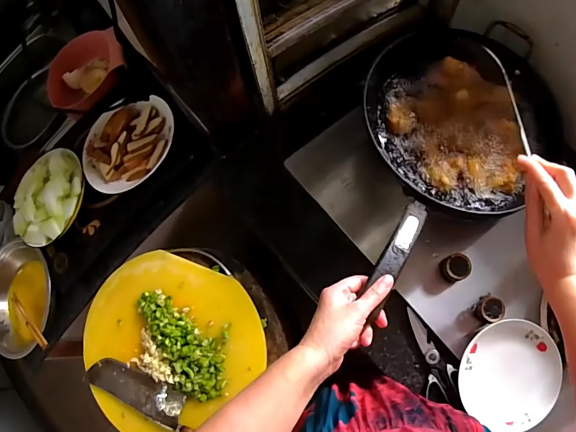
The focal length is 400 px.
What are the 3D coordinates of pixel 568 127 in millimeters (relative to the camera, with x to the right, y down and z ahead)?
(541, -207, 655)

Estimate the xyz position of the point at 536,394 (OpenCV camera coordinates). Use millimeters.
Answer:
(409, 293, 531)

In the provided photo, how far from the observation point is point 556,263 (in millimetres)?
322

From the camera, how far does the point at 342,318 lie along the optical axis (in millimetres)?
403

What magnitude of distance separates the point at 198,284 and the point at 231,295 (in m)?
0.063

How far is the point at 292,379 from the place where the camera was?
37.3 centimetres

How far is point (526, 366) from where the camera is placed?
54.6cm

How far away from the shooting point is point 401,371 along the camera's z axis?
0.594 metres

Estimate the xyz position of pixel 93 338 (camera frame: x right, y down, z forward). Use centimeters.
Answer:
(-37.5, 20.2, 66.5)

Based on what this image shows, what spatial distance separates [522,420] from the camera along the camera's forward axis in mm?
511

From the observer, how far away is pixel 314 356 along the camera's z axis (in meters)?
0.382

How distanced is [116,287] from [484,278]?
26.11 inches

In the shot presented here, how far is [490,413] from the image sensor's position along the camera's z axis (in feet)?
1.730

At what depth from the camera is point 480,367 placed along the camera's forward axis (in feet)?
1.817

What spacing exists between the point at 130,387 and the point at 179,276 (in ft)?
0.719

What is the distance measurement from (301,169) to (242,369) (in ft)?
1.169
